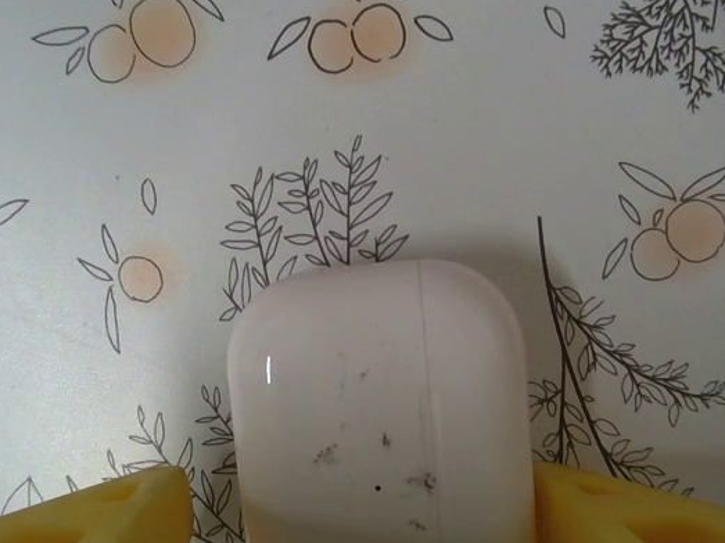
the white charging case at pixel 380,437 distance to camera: 0.074 m
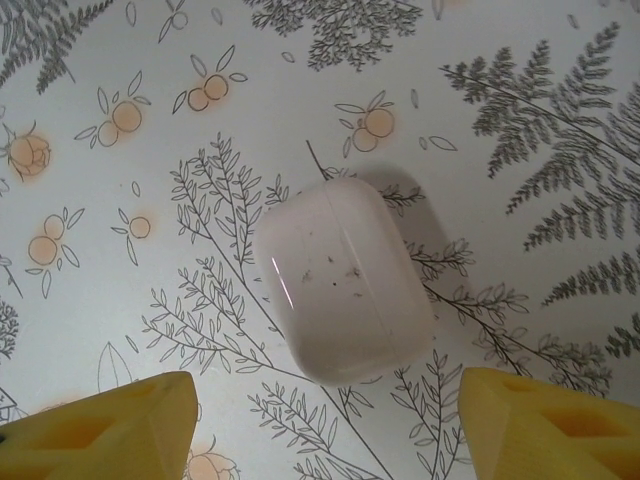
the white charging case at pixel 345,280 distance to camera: 0.109 m
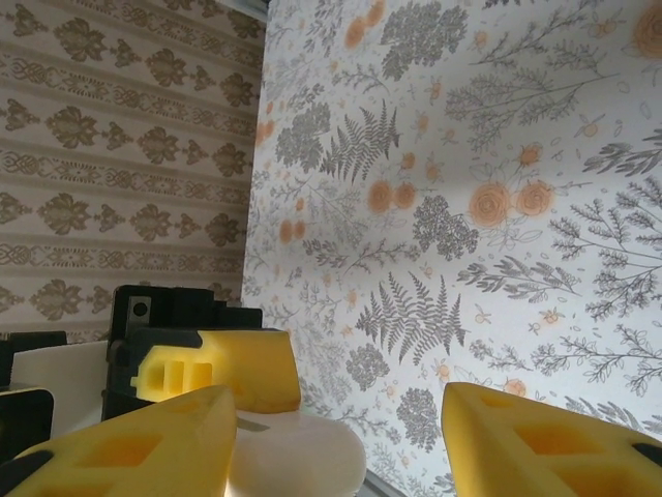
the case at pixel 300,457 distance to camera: 0.091 m
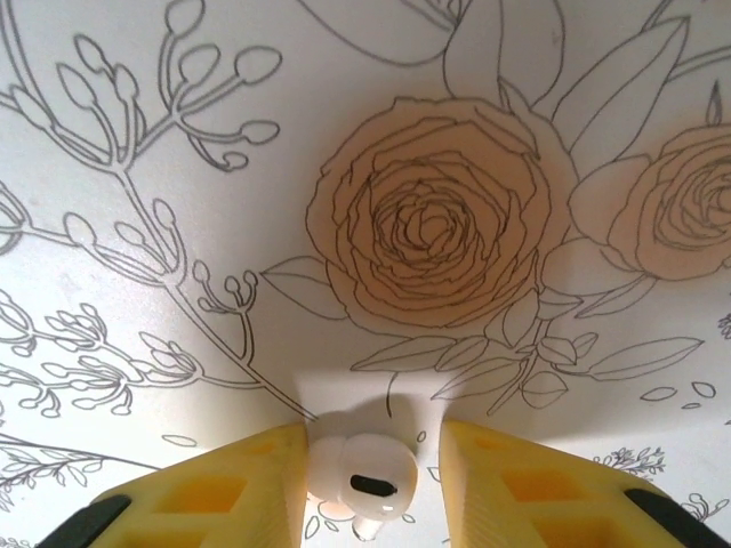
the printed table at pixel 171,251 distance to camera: 0.069 m
